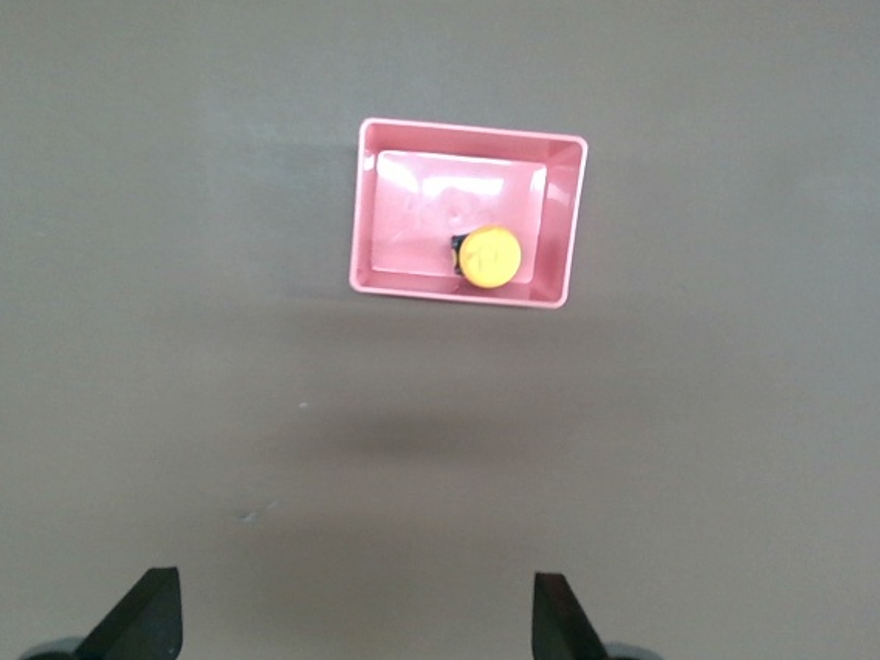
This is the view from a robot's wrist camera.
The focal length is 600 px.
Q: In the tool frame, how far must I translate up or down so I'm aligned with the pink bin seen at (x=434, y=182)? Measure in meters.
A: Up: 0.166 m
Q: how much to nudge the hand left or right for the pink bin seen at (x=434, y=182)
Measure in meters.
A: Right: 0.038 m
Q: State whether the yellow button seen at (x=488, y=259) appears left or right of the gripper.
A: Right
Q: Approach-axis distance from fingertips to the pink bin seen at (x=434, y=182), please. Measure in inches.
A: 12.0 in
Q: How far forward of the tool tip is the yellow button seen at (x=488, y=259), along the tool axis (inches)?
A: 9.1 in
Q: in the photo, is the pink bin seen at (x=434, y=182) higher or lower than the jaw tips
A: Higher
